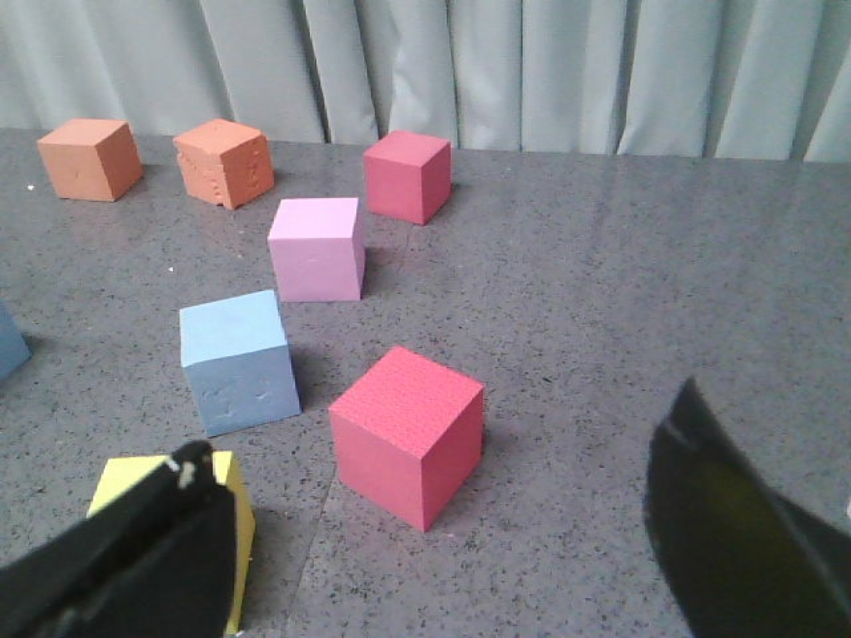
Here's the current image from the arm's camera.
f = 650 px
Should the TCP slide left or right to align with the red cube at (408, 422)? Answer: Left
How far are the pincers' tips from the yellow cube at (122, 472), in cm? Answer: 24.9cm
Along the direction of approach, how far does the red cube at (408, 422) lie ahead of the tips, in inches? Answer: 7.6in
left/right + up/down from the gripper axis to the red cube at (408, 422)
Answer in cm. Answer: 1.1cm left / 10.3cm down
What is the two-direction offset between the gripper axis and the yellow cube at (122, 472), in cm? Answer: 14.6cm left / 11.5cm down
